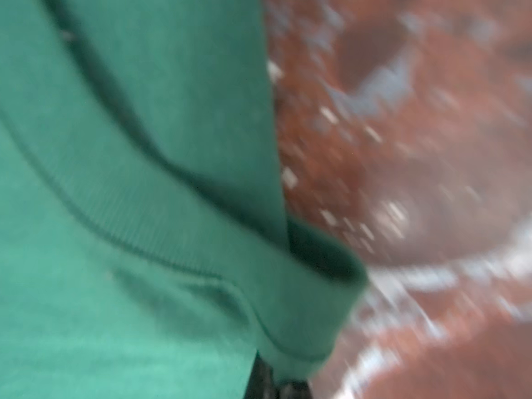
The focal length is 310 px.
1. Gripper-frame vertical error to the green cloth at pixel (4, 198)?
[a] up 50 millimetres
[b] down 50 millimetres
[a]
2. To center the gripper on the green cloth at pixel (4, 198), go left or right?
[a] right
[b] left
[b]
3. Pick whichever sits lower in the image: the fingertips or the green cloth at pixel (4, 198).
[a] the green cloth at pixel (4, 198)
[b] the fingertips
[b]
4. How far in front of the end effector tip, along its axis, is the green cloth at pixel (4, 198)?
6 millimetres.
